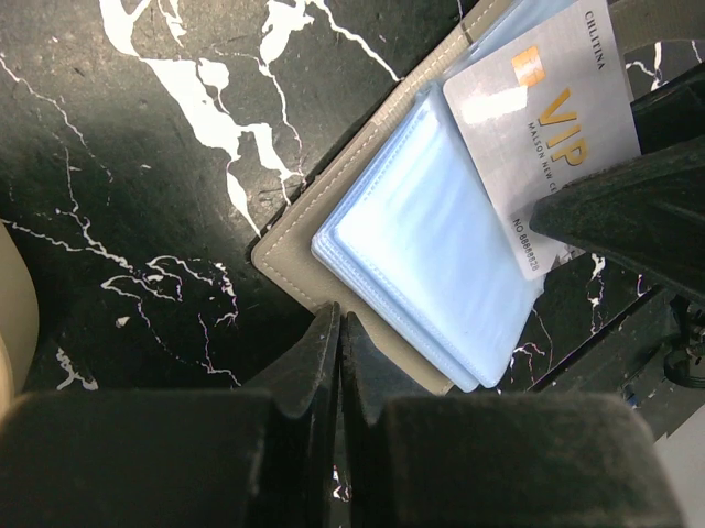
is the spot at pixel [30, 202] more distant from the lens than the spot at pixel [544, 208]
A: No B: Yes
A: No
In this picture, how far from the camera is the spot at pixel [17, 248]?
A: 18 centimetres B: 29 centimetres C: 11 centimetres D: 6 centimetres
C: 11 centimetres
Any idea how far the spot at pixel [544, 208] is from the spot at pixel [17, 248]?
A: 29 centimetres B: 16 centimetres C: 53 centimetres D: 97 centimetres
B: 16 centimetres
Please tell me the depth of the spot at pixel [411, 97] as seen from the camera.
A: 7 centimetres B: 14 centimetres
B: 14 centimetres
Please report the distance between the lens and the spot at pixel [295, 404].
A: 5 centimetres B: 7 centimetres
B: 7 centimetres
Compare the depth of the spot at pixel [537, 475] and the spot at pixel [217, 305]. Which is farther?
A: the spot at pixel [217, 305] B: the spot at pixel [537, 475]
A: the spot at pixel [217, 305]
